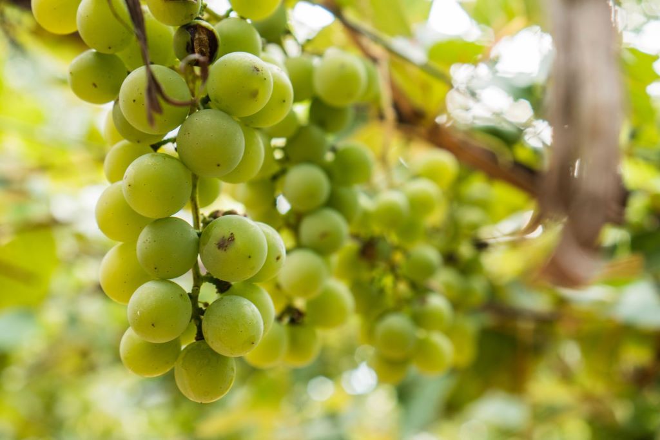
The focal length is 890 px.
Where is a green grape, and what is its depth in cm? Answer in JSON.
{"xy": [139, 100], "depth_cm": 21.4}
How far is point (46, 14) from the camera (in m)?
0.243
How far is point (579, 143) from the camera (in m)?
0.212
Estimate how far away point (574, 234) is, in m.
0.220
